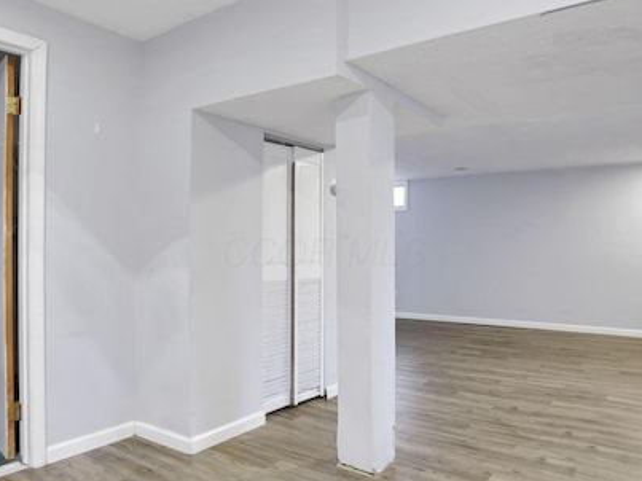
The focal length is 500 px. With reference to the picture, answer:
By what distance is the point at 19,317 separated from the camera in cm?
273

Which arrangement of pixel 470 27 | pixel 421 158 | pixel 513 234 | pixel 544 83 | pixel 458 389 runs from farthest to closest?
pixel 513 234
pixel 421 158
pixel 458 389
pixel 544 83
pixel 470 27

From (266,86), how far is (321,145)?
1.42 m

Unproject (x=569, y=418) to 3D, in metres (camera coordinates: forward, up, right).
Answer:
(3.58, -1.28, 1.79)

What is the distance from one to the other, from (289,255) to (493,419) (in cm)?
188

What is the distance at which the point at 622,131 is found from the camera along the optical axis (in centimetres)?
492

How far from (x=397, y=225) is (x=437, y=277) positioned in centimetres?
113

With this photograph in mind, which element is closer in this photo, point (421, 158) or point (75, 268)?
point (75, 268)

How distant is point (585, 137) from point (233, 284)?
408 cm

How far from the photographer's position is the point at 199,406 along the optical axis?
9.74 feet

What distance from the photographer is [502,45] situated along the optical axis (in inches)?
87.2

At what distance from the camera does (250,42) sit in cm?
270

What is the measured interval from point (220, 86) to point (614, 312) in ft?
20.8

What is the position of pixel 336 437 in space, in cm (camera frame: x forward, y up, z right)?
(300, -119, 10)

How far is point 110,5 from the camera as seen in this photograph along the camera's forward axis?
9.10 ft

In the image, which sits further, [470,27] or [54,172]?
[54,172]

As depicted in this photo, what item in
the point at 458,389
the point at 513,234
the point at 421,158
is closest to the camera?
the point at 458,389

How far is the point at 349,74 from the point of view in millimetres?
2458

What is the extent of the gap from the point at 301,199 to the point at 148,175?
45.6 inches

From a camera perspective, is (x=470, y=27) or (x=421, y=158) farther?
(x=421, y=158)

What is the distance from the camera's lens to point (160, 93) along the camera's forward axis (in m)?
3.13

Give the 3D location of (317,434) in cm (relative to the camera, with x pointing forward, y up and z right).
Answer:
(322, -125, -2)

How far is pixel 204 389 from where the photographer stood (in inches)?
118
